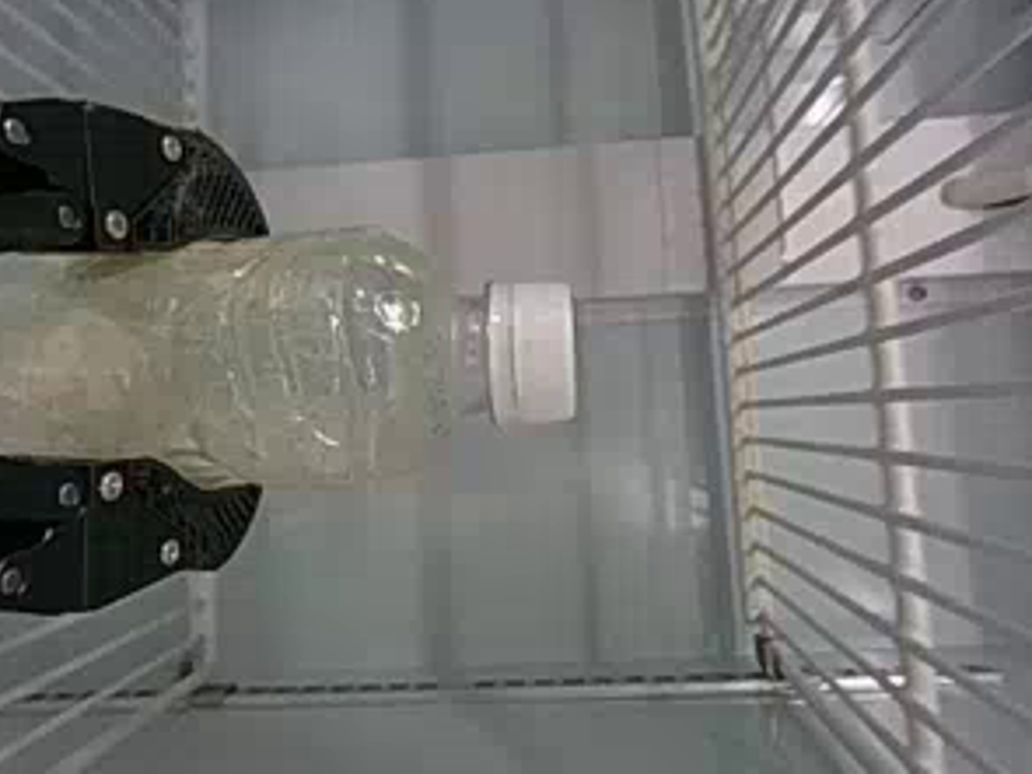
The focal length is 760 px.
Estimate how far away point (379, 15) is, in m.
0.437
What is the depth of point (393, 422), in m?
0.150
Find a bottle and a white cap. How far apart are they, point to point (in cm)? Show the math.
Bottle: at (274, 362), depth ≈ 14.6 cm
White cap: at (533, 309), depth ≈ 15.6 cm
Gap in the image plane ≈ 5.1 cm
Depth gap = 15.6 - 14.6 = 1.0 cm
Distance = sqrt(gap in the image plane^2 + depth gap^2) = sqrt(5.1^2 + 1.0^2) = 5.2 cm
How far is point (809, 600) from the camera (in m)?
0.368
